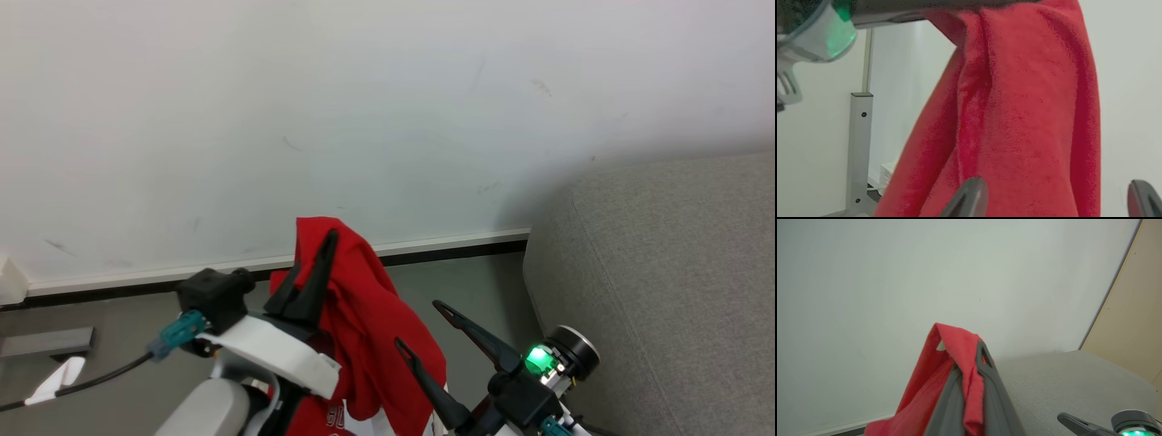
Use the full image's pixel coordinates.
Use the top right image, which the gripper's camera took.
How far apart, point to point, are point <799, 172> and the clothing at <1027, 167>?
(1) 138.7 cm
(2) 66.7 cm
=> (2) 66.7 cm
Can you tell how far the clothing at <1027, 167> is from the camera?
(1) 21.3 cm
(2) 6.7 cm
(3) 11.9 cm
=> (3) 11.9 cm
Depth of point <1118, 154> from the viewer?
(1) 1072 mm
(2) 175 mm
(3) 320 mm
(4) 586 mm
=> (4) 586 mm
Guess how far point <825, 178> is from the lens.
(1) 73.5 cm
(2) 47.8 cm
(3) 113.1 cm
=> (1) 73.5 cm
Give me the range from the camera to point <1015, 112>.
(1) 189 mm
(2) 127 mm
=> (2) 127 mm
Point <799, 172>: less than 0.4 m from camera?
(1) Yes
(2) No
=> (2) No
